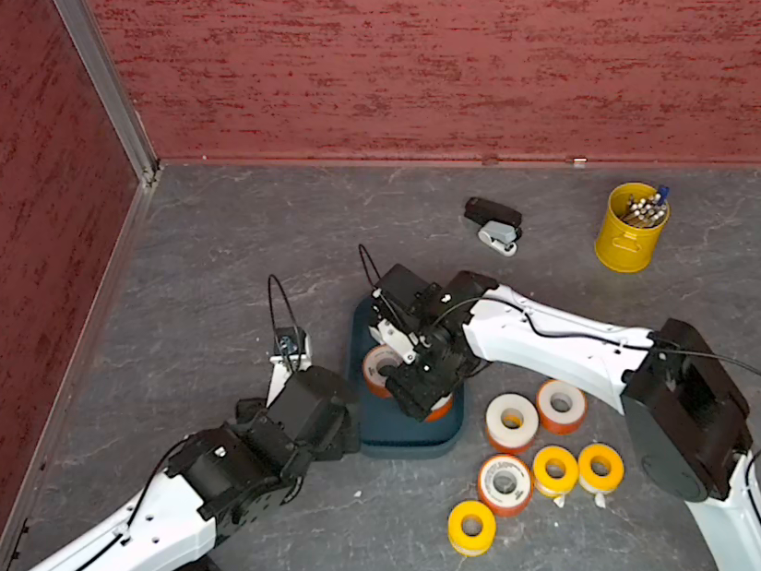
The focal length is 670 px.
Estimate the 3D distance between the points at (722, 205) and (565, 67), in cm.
37.8
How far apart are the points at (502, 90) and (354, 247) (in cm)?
36.7
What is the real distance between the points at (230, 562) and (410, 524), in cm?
22.1
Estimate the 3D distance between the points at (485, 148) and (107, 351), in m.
0.719
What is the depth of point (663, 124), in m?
1.200
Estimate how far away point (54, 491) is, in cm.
86.5
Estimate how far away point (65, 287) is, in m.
1.024
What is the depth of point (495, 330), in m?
0.631
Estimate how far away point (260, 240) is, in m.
1.124
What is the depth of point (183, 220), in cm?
115.3
